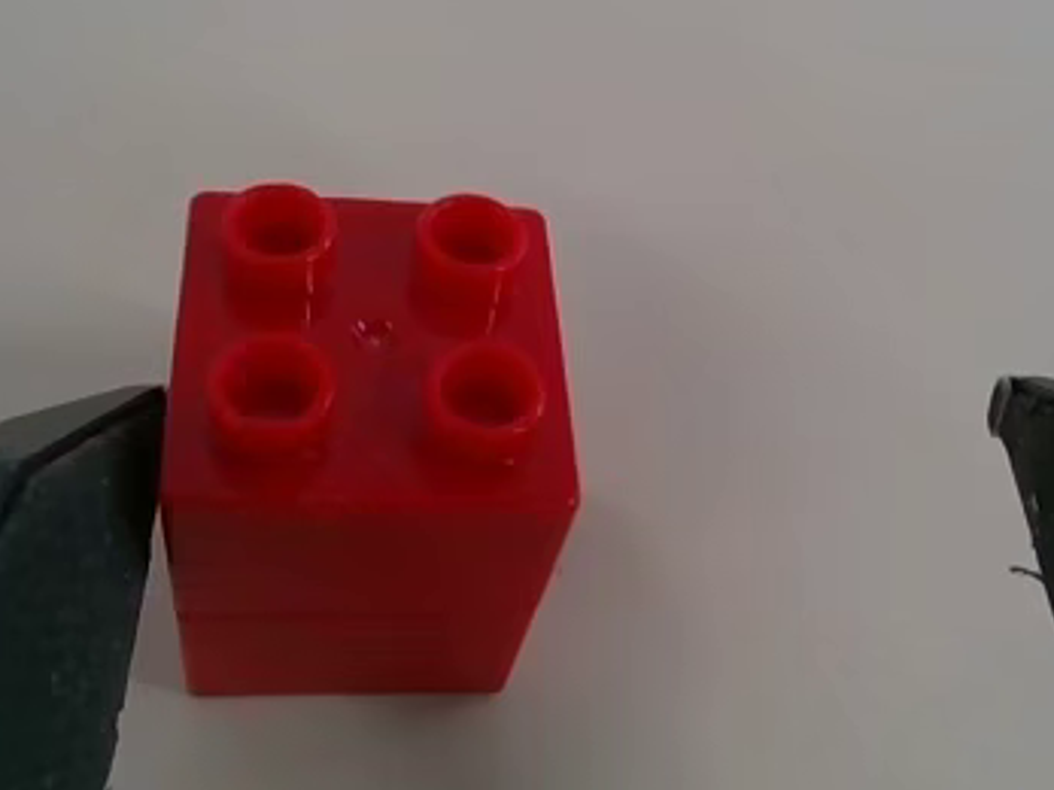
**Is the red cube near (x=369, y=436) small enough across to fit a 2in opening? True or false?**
true

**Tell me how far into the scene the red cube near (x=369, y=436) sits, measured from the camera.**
9.3cm

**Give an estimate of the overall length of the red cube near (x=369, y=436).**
4.9cm

